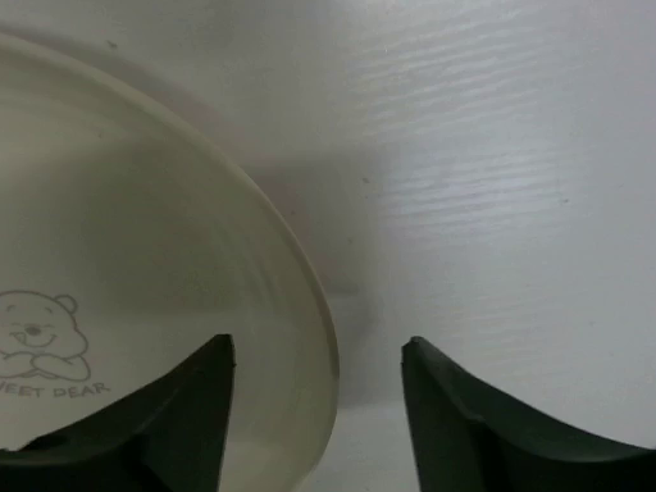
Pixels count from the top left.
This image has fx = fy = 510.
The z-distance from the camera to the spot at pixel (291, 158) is 0.15 m.
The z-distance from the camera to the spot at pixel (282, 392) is 0.18 m.
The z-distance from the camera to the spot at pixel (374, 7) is 0.13 m.
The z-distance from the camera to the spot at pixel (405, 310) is 0.17 m.
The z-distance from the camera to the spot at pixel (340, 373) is 0.18 m.
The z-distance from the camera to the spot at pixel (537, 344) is 0.18 m.
